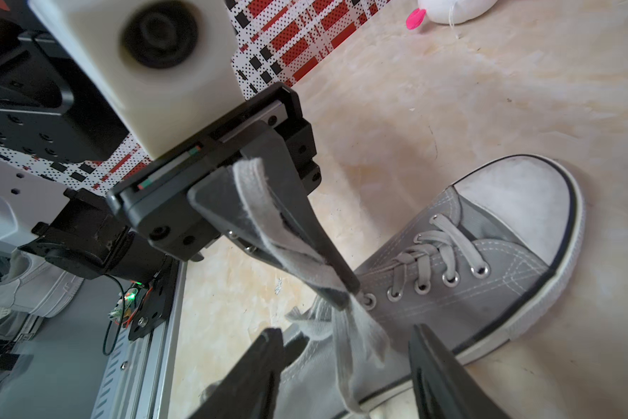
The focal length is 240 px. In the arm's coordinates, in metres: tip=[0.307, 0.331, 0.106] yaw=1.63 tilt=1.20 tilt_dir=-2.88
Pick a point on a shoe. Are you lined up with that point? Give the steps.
Shoe: at (471, 273)
Spot straight below the gripper: (405, 376)
Offset right in the image ≈ 0.056 m
Offset up in the image ≈ 0.039 m
Image right, in the arm's axes = (cos(yaw), sin(yaw)) = (cos(1.63), sin(1.63)) = (-0.059, 0.998)
Image up, in the arm's axes = (-sin(yaw), cos(yaw)) = (-0.998, -0.059)
Move = offset right × image right + offset up × image up = 0.056 × (-0.059, 0.998) + 0.039 × (-0.998, -0.059) = (-0.042, 0.054) m
Goal = tip + move = (0.307, 0.331) + (-0.042, 0.054) = (0.265, 0.385) m
Distance to move = √((-0.042)² + 0.054²) = 0.068 m
Lined up (within 0.02 m)? 0.068 ≥ 0.02, so no
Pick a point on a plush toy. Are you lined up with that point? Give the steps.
Plush toy: at (464, 14)
Spot straight below the gripper: (405, 376)
Offset right in the image ≈ 0.144 m
Offset up in the image ≈ 0.349 m
Image right, in the arm's axes = (cos(yaw), sin(yaw)) = (cos(1.63), sin(1.63)) = (-0.059, 0.998)
Image up, in the arm's axes = (-sin(yaw), cos(yaw)) = (-0.998, -0.059)
Move = offset right × image right + offset up × image up = 0.144 × (-0.059, 0.998) + 0.349 × (-0.998, -0.059) = (-0.357, 0.123) m
Goal = tip + move = (0.307, 0.331) + (-0.357, 0.123) = (-0.050, 0.454) m
Distance to move = √((-0.357)² + 0.123²) = 0.378 m
Lined up (within 0.02 m)? 0.378 ≥ 0.02, so no
